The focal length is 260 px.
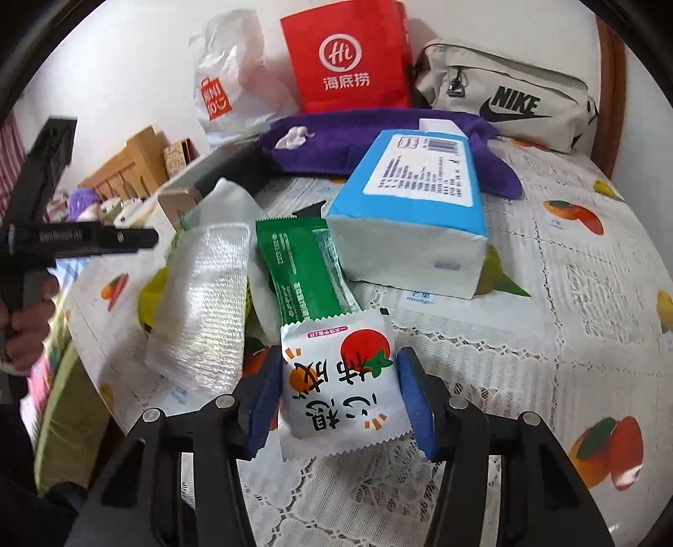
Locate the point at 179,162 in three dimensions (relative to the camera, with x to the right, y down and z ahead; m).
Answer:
(-0.614, -0.468, 0.759)

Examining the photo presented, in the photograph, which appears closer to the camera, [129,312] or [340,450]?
[340,450]

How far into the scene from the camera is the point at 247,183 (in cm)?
27.4

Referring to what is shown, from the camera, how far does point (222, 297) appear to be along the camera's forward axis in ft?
0.45

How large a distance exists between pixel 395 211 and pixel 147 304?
7.63 inches

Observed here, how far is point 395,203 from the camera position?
0.444 ft

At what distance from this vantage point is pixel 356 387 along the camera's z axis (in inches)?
4.17

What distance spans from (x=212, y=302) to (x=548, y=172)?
0.42 metres

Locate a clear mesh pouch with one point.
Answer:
(202, 307)

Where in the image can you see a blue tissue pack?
(412, 211)

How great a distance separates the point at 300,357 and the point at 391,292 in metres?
0.08

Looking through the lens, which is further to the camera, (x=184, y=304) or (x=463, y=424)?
(x=184, y=304)

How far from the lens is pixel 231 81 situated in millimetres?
364

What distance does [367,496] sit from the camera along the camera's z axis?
0.09 metres

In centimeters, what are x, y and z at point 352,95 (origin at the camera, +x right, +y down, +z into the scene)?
(2.1, -37.4, 40.9)

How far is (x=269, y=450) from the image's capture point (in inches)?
4.49

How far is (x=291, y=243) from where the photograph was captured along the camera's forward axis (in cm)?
17.4

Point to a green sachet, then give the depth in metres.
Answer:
[303, 269], 0.164 metres

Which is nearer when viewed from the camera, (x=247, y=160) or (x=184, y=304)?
(x=184, y=304)

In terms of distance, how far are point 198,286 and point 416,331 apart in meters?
0.14
